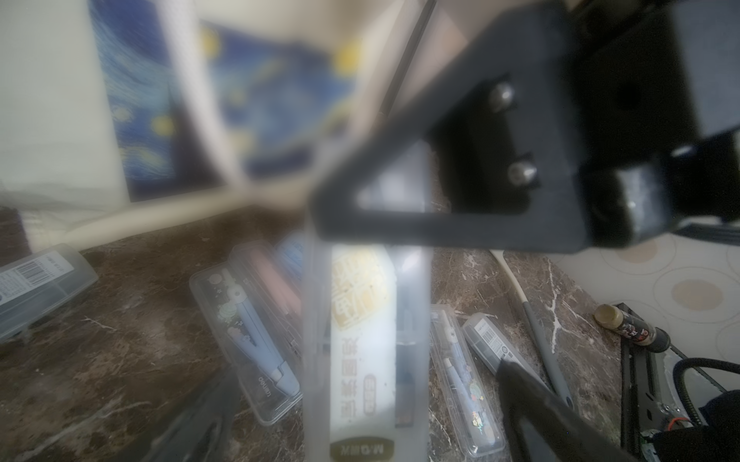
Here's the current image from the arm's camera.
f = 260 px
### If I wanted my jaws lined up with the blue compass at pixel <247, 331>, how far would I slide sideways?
Left by 10 cm

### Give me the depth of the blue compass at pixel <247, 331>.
22 cm

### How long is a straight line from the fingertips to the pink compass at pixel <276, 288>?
18 cm

